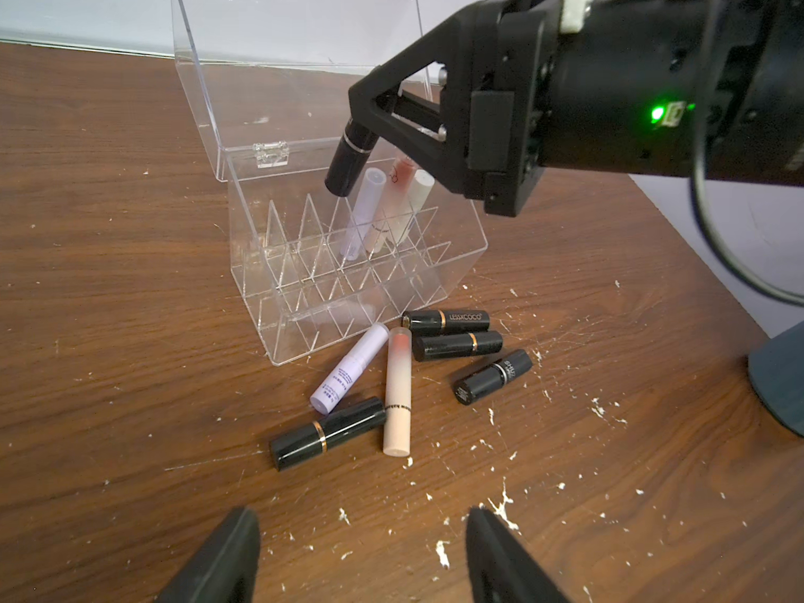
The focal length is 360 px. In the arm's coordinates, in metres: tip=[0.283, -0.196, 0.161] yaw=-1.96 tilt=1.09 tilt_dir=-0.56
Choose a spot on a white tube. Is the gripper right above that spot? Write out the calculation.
White tube: pixel (334, 388)
Spot straight below the gripper: (285, 546)
Gap right in the picture ~ 0.023 m
Gap up in the picture ~ 0.087 m
Picture right, in the arm's axes = (cos(yaw), sin(yaw)) = (cos(-1.96), sin(-1.96)) = (-0.379, -0.925)
Picture up, in the arm's axes = (-sin(yaw), cos(yaw)) = (0.925, -0.379)
Move = gap right * picture right + gap up * picture up = 0.023 * (-0.379, -0.925) + 0.087 * (0.925, -0.379) = (0.072, -0.054) m
Goal = tip + move = (0.283, -0.196) + (0.072, -0.054) = (0.355, -0.250) m
Distance to move = sqrt(0.072**2 + (-0.054)**2) = 0.090 m
Lined up (within 0.02 m)? 0.090 >= 0.02, so no
